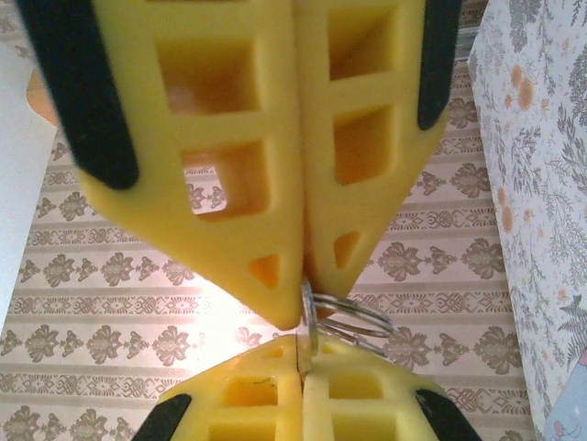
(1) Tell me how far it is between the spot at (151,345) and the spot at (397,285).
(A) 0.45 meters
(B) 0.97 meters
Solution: A
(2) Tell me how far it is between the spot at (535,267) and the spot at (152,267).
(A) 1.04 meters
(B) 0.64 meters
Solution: B
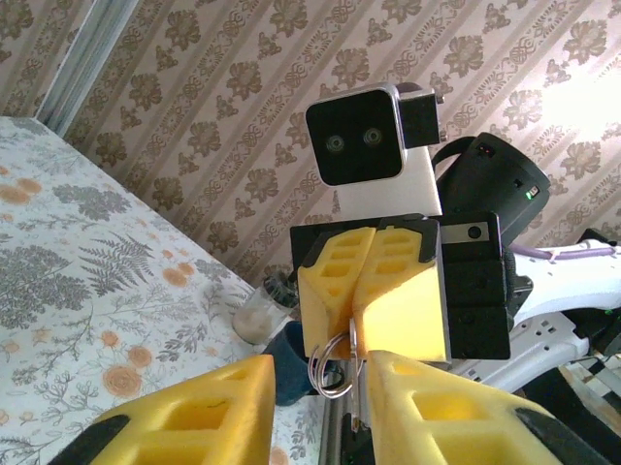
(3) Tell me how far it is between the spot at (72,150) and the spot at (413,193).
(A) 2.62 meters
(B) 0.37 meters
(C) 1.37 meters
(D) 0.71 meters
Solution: D
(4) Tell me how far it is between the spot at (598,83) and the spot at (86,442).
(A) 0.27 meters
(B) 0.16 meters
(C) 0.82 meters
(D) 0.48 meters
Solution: C
